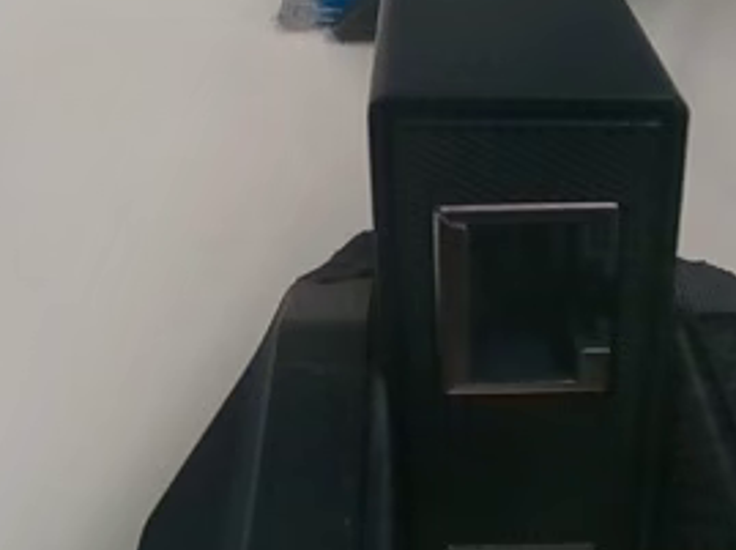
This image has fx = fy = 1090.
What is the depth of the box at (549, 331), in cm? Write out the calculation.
Actual span ~ 2.0 cm
Edge pixels: (370, 331), (671, 331)
Span in the image = 671 - 370 = 301 px
Distance = focal length * actual span / span in the image = 1090 * 2.0 / 301 = 7.2 cm
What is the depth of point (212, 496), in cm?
6.5
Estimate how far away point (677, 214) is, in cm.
7.0
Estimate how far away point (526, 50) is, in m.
0.075
